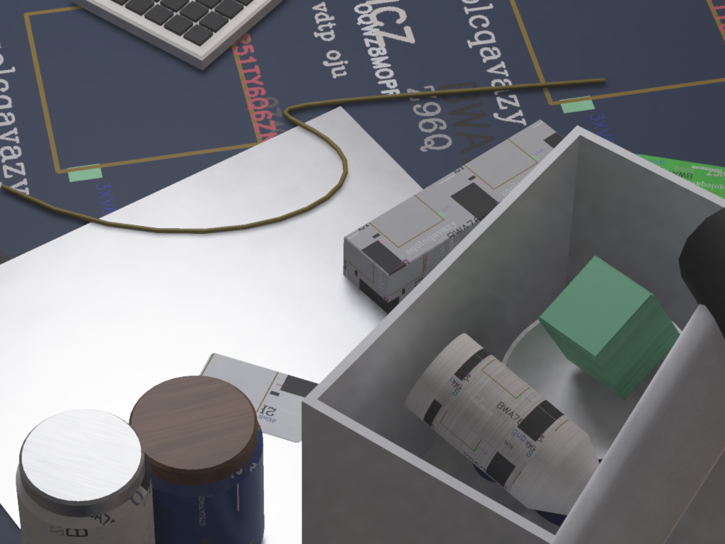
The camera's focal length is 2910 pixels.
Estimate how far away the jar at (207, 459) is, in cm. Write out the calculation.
True span ≈ 7.5 cm
Edge pixels: (148, 460), (263, 459)
Apparent span = √((263 − 148)² + (460 − 459)²) = 115 px
Distance from the camera = focal length × true span / apparent span = 2910 × 7.5 / 115 = 189.8 cm
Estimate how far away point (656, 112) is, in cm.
217.0
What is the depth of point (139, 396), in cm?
196.9
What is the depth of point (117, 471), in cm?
172.5
